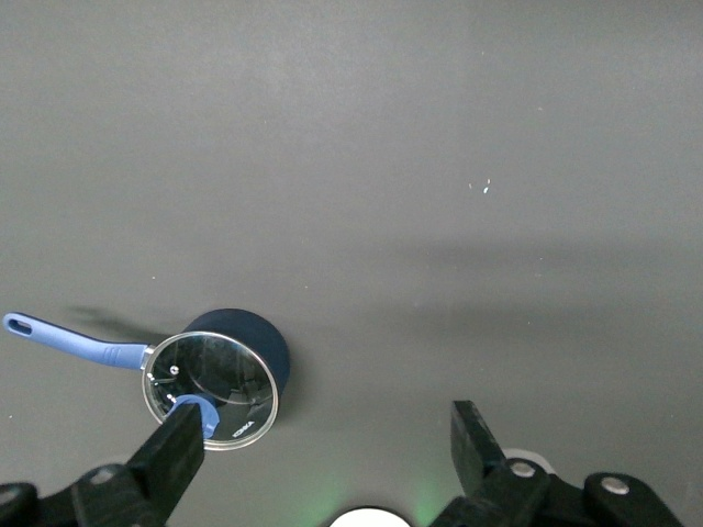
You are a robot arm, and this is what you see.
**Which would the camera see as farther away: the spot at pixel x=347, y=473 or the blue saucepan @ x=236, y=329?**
The spot at pixel x=347, y=473 is further.

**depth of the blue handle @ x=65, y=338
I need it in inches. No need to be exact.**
Looks like 20 inches.

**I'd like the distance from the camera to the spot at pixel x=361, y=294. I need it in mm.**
Estimated at 553 millimetres.

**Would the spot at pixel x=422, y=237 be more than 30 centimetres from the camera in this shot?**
yes

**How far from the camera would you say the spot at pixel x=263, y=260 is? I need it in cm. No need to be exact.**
That's 55 centimetres.

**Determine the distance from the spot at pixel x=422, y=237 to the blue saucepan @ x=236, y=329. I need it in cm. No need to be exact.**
~26 centimetres

